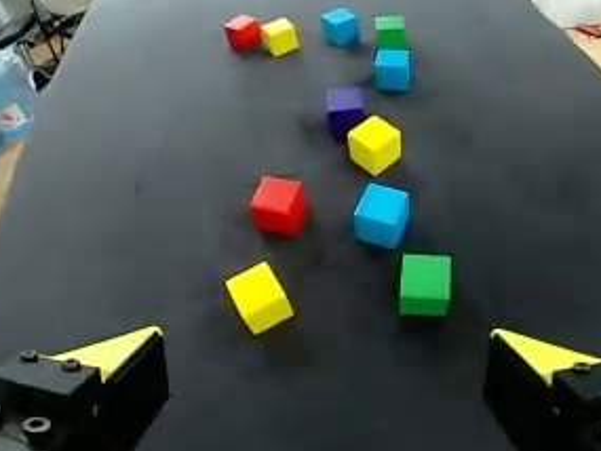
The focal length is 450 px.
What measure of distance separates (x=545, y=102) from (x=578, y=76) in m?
0.068

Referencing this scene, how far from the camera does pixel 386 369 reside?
261mm

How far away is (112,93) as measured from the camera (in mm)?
503

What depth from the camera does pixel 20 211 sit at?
1.338 ft

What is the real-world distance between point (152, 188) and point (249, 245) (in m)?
0.121

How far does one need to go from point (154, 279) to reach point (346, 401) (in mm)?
171

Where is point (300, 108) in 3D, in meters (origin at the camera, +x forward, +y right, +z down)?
(0.420, 0.000, -0.113)

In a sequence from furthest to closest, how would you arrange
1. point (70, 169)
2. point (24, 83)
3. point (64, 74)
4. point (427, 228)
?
point (24, 83) > point (64, 74) > point (70, 169) > point (427, 228)

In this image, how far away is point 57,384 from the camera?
0.070 metres

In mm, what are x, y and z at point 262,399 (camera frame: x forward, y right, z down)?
(264, -24, 110)

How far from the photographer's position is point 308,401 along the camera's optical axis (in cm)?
25.8

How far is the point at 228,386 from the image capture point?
0.891 ft

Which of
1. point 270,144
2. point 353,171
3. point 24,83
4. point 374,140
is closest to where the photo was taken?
point 374,140

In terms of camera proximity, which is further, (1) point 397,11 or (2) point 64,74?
(2) point 64,74

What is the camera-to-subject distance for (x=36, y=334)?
31.5cm

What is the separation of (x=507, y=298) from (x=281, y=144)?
23.2cm

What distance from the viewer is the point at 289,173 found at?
0.371 meters

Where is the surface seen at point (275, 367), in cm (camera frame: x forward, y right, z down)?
(27.5, -1.7, 9.1)

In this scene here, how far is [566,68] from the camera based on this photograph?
0.392 m

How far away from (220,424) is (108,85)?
44.9cm

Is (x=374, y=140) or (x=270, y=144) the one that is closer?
(x=374, y=140)

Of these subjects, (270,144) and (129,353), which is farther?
(270,144)

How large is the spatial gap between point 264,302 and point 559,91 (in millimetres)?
346
